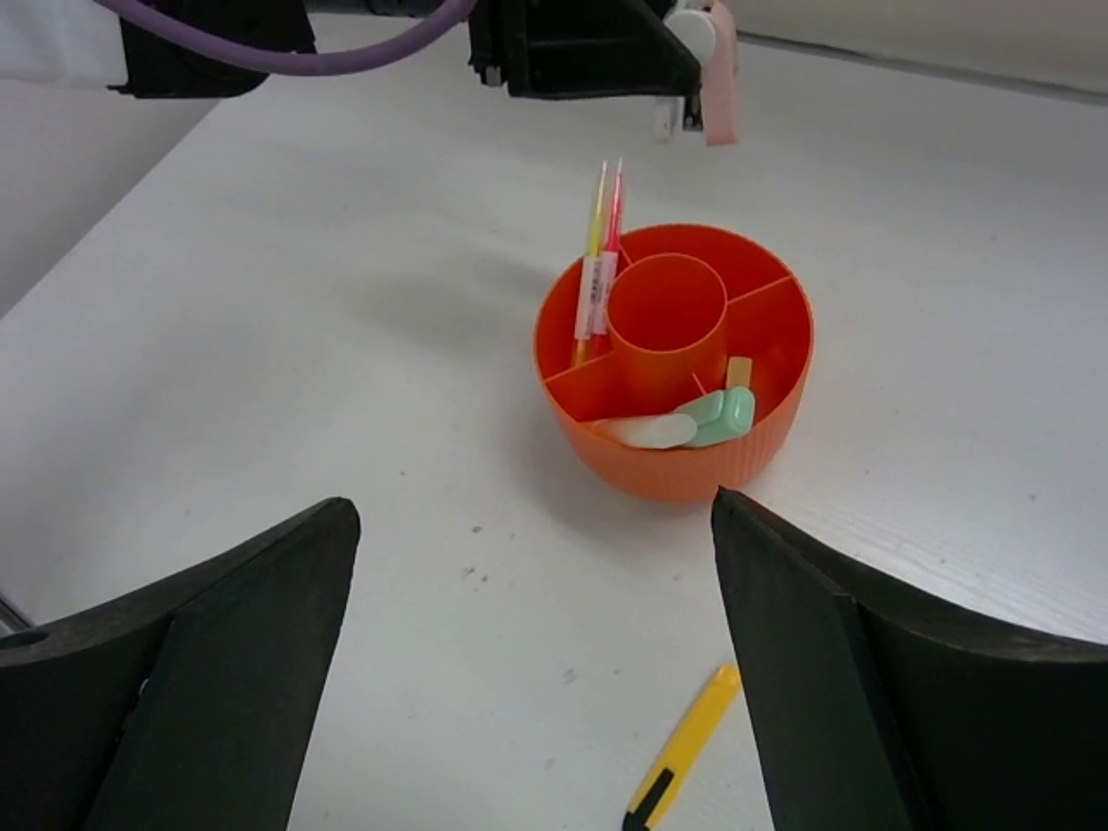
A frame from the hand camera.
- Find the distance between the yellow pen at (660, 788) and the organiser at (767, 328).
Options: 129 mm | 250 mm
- 250 mm
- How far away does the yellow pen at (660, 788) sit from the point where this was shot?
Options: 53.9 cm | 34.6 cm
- 34.6 cm
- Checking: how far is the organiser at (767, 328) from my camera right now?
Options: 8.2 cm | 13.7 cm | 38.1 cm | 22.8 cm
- 38.1 cm
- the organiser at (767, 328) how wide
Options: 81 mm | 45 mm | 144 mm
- 144 mm
